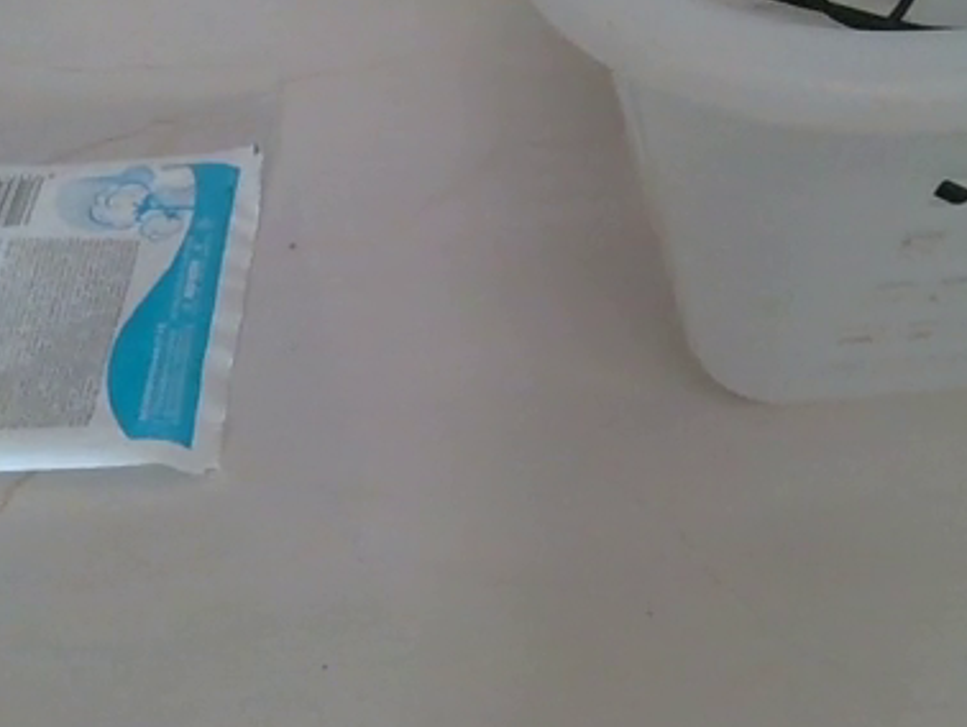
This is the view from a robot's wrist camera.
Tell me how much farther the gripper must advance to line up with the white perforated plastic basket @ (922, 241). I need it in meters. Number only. 0.065
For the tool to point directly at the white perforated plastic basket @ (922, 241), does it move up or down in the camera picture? up
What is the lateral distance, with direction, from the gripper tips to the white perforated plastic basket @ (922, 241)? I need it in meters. 0.064 to the right
